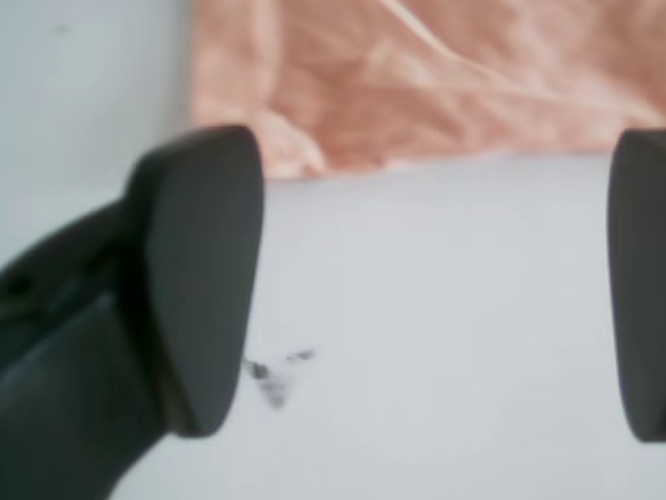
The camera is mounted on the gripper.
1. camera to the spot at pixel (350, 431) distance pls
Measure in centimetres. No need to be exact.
19 centimetres.
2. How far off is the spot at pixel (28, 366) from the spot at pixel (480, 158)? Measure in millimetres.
152 millimetres.
